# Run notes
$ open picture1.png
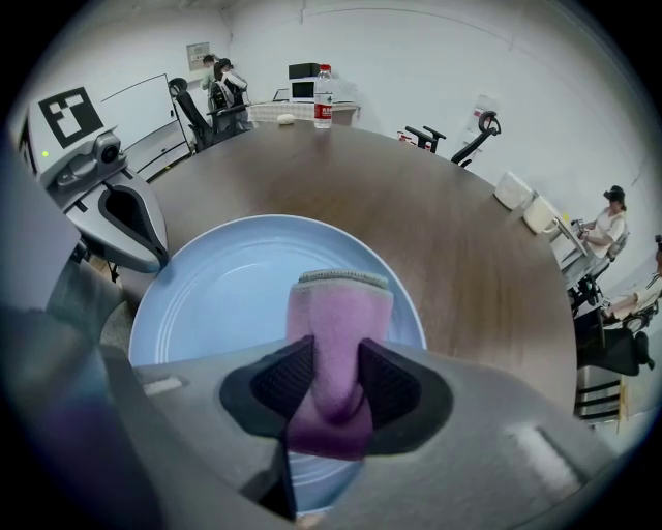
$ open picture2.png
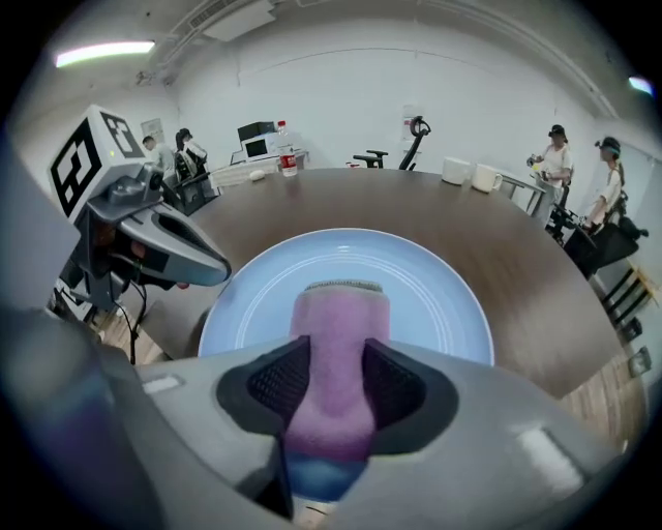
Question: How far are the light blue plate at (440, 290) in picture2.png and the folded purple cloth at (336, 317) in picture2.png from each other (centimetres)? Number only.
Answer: 12.5

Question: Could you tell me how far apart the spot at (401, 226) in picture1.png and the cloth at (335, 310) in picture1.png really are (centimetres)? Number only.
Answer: 17.8

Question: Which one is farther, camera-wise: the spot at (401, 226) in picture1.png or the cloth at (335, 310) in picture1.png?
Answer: spot at (401, 226) in picture1.png

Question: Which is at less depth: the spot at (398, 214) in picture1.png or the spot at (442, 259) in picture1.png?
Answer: spot at (442, 259) in picture1.png

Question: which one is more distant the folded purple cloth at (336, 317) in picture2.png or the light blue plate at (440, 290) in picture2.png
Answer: light blue plate

